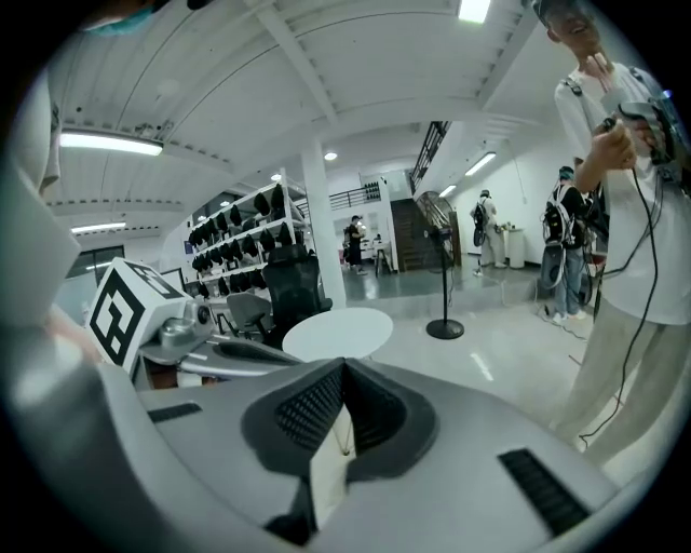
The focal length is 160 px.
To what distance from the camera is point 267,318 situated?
1.355 meters

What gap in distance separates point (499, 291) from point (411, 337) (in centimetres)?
144.7

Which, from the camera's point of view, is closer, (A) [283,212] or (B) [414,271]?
(A) [283,212]

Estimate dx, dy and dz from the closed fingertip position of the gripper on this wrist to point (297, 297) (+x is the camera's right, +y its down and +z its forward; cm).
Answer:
(-44.6, 11.5, 127.7)

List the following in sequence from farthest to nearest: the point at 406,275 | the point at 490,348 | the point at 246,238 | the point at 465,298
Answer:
the point at 406,275 > the point at 465,298 > the point at 246,238 > the point at 490,348

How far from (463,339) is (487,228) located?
264.4 cm

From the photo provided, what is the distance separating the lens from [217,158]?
1.809m

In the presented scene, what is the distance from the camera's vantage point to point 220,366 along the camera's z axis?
0.090 meters

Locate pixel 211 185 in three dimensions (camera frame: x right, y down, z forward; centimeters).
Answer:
(-255.1, -172.4, 222.9)

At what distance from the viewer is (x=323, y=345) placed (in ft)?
1.970

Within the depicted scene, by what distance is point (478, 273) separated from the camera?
95.29 inches

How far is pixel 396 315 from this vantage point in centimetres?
212.1

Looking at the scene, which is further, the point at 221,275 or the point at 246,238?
the point at 221,275

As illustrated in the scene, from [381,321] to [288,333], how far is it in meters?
0.445

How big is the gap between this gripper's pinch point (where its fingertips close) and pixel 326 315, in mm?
811

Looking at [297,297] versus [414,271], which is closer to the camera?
[297,297]

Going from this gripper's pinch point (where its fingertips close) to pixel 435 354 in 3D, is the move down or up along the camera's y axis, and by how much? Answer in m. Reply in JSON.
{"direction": "down", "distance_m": 0.626}

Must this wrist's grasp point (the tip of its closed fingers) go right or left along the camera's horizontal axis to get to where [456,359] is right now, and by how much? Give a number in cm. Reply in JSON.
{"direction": "right", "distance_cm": 90.9}

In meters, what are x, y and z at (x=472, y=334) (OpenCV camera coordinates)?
(1.270, 0.576, 1.398)

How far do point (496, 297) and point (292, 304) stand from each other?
2530 mm

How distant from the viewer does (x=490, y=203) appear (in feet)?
8.215

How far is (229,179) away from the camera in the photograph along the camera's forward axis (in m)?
2.228

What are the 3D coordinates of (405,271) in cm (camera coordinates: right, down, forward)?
(134.3, -16.1, 376.7)

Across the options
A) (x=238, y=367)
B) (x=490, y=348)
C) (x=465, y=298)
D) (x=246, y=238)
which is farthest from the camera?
(x=465, y=298)

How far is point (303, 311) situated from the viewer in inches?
54.48

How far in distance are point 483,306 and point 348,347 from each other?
7.312 feet

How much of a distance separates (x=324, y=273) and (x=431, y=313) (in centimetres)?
150.9
